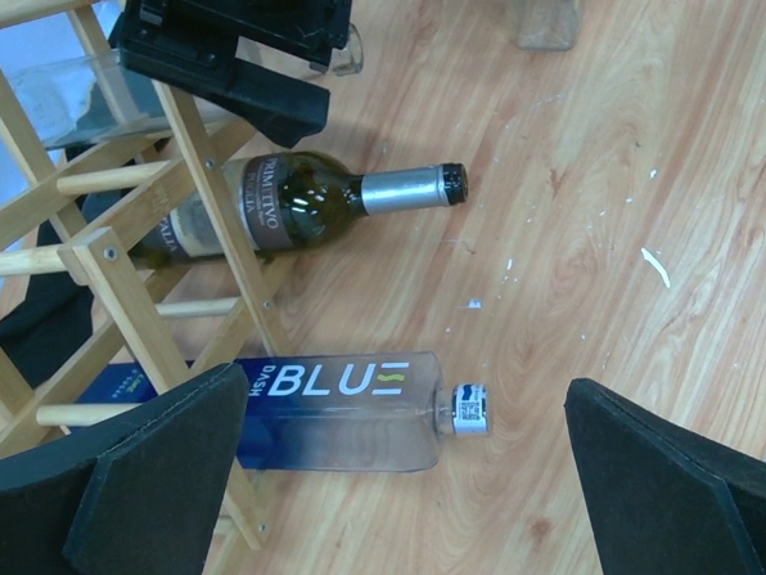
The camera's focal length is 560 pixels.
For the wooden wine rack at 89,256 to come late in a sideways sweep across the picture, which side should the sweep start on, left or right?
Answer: right
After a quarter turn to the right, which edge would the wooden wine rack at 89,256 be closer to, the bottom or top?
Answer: top
